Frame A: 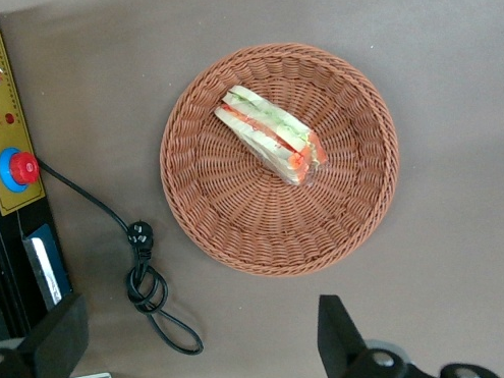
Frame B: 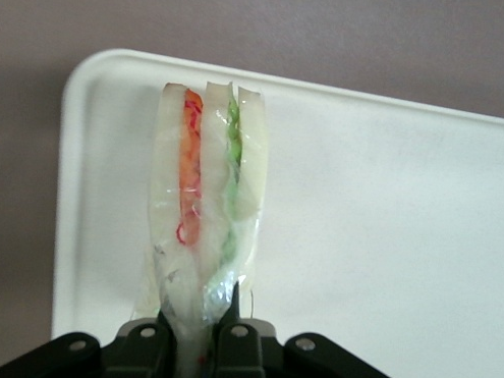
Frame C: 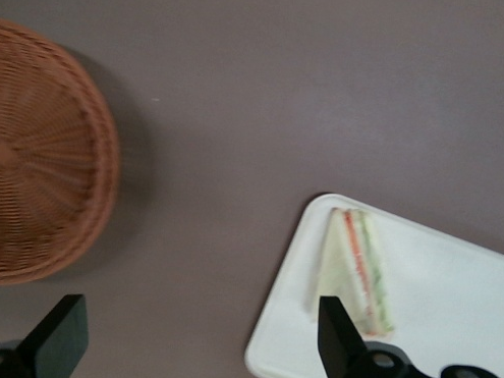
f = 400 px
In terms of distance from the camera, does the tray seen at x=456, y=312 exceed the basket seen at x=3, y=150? yes
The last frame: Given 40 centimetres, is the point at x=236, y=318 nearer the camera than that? no
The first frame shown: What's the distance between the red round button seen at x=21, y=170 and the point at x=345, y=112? 42.0 centimetres
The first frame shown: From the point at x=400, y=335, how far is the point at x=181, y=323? 32.8 centimetres
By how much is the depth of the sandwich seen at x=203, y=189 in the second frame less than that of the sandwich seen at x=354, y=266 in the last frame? 36.4 centimetres
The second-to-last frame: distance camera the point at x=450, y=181 26.7 centimetres
